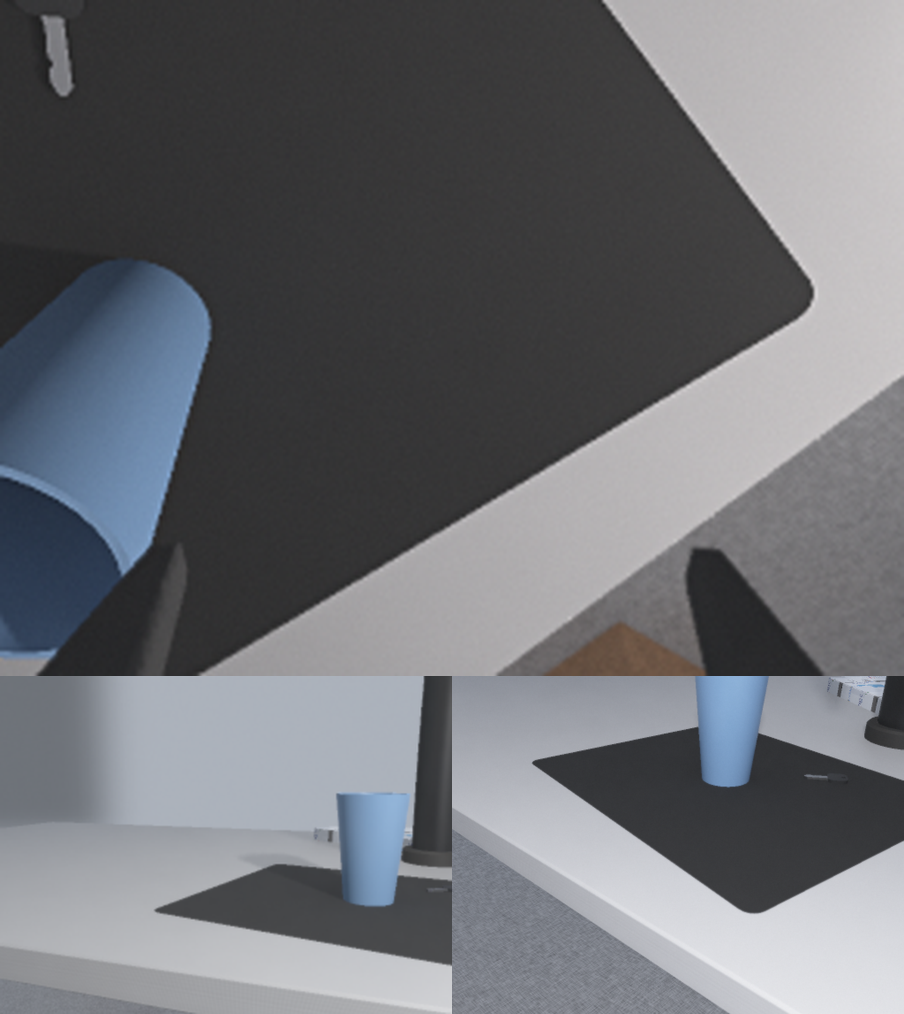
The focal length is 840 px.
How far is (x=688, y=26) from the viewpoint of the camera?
9.15 inches

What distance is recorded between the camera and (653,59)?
0.24m

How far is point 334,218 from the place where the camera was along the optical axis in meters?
0.27

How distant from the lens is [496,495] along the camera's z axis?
0.34 metres

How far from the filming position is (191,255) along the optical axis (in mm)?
278

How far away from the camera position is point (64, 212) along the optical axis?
0.884 ft
